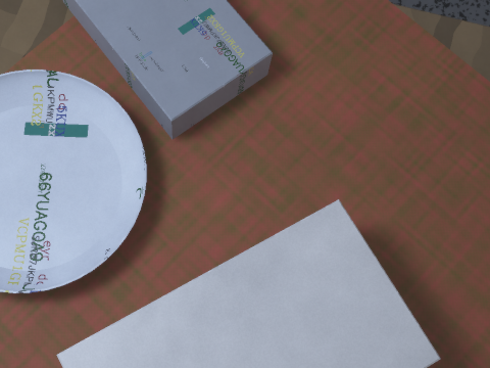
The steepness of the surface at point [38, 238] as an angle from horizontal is 0°.
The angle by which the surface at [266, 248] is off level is 0°.
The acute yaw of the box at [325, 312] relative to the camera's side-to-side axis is 30°.
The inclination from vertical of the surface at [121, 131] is 47°.
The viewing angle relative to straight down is 19°.
